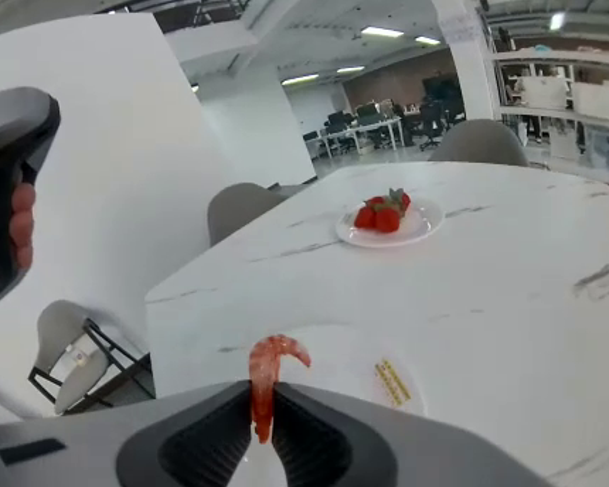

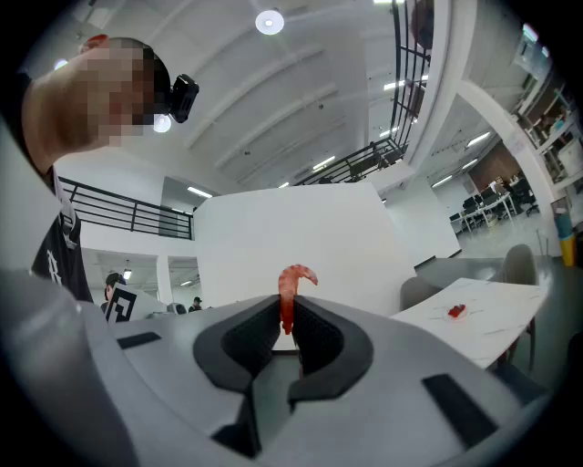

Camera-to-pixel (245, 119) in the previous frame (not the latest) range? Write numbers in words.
four thousand twenty-three millimetres

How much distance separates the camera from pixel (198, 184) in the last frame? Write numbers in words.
four thousand four hundred three millimetres

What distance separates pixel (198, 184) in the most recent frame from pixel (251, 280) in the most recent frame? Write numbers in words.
four thousand three hundred twelve millimetres

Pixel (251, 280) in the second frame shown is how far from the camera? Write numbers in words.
two thousand two hundred eighty-eight millimetres

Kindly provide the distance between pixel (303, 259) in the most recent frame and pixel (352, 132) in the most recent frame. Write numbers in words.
six thousand five hundred twenty-nine millimetres

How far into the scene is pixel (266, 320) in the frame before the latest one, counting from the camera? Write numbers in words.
two hundred twenty-one millimetres

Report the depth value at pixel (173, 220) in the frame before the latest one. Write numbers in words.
one thousand one hundred twenty-seven millimetres

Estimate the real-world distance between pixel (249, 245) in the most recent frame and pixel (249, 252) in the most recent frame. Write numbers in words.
one hundred fifteen millimetres

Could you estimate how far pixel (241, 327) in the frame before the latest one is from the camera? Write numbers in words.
two hundred twenty-two millimetres

